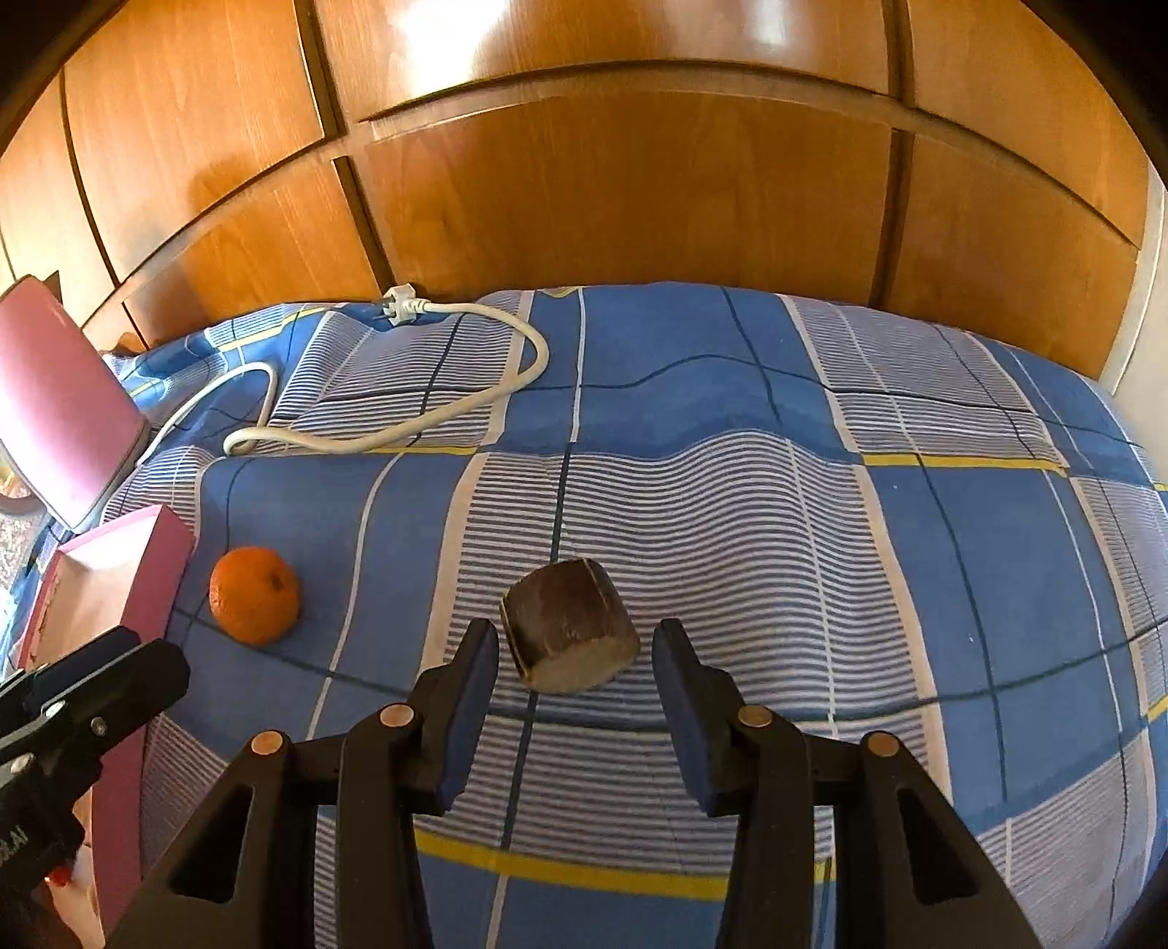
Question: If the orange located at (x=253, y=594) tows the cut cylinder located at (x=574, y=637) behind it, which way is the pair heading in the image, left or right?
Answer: left

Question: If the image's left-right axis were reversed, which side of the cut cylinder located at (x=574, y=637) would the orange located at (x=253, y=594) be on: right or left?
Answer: right

